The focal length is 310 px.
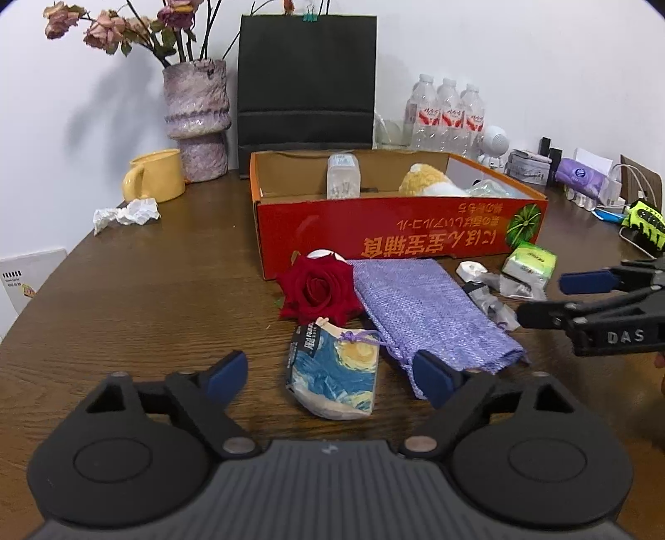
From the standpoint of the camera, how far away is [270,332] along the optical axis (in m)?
0.212

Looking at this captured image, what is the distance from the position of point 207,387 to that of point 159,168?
45.0 cm

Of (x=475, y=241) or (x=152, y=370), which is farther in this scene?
(x=475, y=241)

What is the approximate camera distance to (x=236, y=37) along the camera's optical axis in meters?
0.442

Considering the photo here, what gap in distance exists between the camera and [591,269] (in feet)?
0.990

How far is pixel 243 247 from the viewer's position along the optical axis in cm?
31.6

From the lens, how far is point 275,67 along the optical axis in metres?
0.452

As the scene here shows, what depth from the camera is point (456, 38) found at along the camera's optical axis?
0.528 metres

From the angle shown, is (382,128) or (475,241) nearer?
(475,241)

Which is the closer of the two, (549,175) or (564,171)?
(564,171)

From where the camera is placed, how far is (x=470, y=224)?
0.279 m

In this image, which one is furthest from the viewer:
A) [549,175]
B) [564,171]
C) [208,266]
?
[549,175]

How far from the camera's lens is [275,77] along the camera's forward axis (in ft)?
1.515

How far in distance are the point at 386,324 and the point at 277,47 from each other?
516 mm

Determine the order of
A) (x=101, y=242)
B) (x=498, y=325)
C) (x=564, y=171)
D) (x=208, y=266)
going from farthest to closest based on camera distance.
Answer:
(x=564, y=171), (x=101, y=242), (x=208, y=266), (x=498, y=325)

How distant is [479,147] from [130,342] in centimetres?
78.5

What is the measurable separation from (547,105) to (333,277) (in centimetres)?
91.2

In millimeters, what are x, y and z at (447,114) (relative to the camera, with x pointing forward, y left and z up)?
(588, -261, 367)

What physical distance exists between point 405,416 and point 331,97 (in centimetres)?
52.8

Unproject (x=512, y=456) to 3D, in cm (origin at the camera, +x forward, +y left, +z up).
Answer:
(4.8, -3.8, -3.7)

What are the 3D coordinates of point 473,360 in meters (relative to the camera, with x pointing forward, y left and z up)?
(0.162, -0.083, -0.048)

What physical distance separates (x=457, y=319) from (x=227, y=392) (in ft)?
0.509

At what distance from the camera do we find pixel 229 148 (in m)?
0.598
